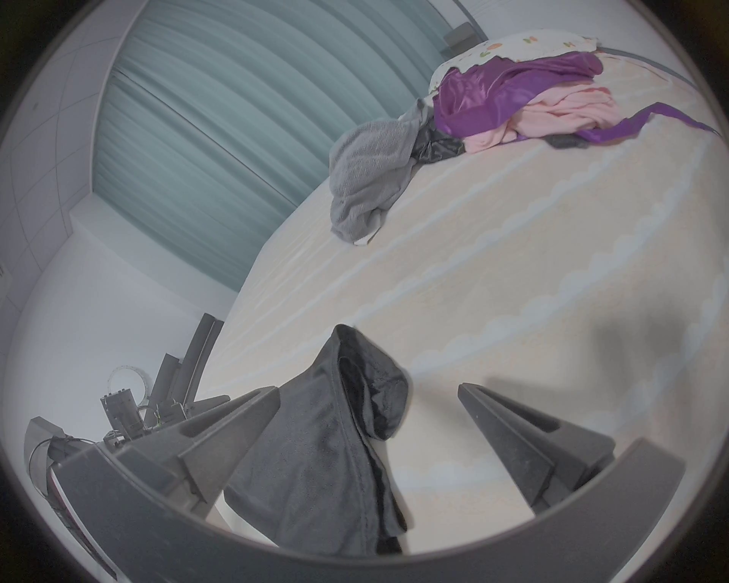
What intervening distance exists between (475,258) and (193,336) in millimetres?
2662

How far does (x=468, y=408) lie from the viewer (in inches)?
3.08

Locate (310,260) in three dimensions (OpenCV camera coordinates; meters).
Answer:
(-0.119, -0.070, 0.423)

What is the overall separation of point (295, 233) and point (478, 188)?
67.6cm

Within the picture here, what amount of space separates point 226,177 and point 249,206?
0.317 meters

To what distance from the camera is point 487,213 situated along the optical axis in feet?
0.531

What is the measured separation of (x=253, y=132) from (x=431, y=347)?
5.485ft

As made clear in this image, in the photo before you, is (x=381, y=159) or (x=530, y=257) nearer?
(x=530, y=257)

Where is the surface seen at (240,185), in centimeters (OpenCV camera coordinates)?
(-100.1, -87.0, 131.9)

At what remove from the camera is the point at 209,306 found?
6.710 feet

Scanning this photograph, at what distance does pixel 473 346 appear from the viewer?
0.119m

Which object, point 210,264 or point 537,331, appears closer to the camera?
point 537,331

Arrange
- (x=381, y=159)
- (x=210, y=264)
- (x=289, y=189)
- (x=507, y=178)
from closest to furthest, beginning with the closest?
(x=507, y=178) → (x=381, y=159) → (x=289, y=189) → (x=210, y=264)

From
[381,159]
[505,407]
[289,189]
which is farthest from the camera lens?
[289,189]

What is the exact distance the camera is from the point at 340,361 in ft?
0.558

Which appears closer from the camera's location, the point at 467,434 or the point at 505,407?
the point at 505,407

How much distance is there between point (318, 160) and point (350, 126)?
327mm

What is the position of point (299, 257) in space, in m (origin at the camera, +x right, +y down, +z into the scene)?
(-0.166, -0.089, 0.493)

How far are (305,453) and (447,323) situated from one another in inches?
6.82

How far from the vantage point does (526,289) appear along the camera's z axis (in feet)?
0.358

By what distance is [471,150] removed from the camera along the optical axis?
225mm

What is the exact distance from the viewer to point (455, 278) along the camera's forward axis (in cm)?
15.6

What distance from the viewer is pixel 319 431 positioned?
154 mm
